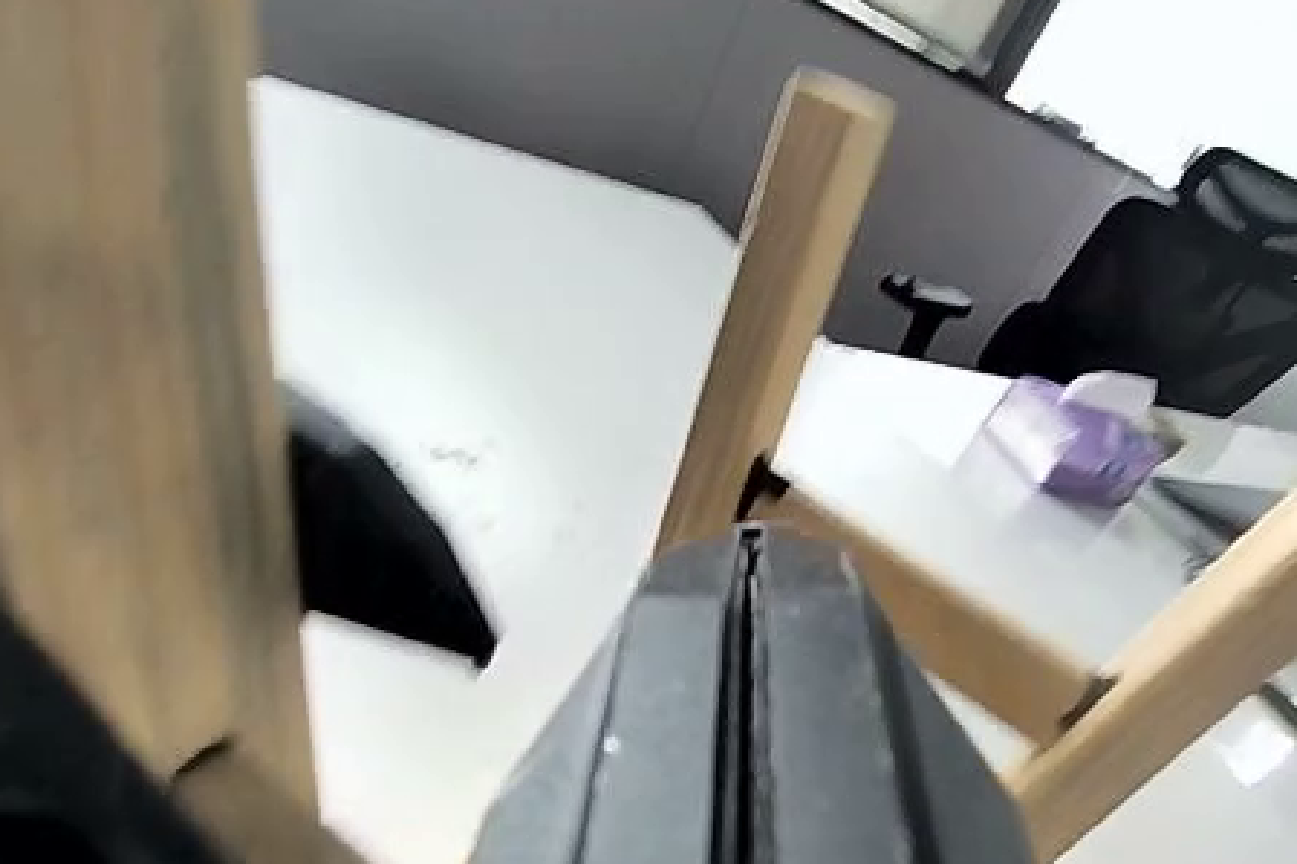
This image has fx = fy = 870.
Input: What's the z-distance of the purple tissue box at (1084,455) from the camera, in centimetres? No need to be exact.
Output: About 74 cm from the camera.
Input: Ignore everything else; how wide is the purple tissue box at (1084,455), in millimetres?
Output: Just about 76 mm.
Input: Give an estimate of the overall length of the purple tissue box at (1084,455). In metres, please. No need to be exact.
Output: around 0.14 m
